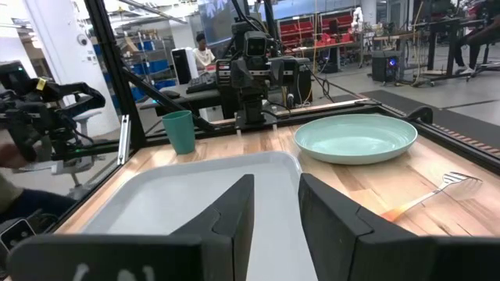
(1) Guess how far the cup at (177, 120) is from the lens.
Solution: Its depth is about 674 millimeters.
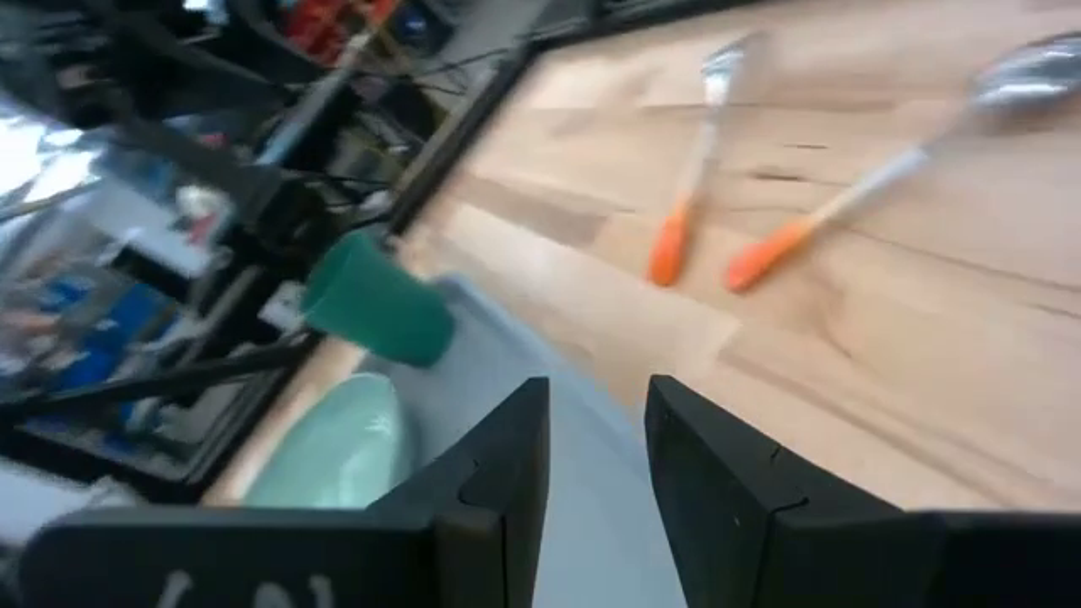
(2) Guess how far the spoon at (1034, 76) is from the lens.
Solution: Its depth is about 212 millimeters.
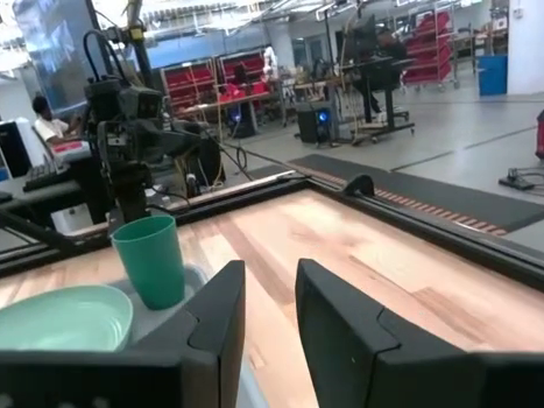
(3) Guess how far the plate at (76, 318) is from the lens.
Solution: Its depth is about 492 millimeters.
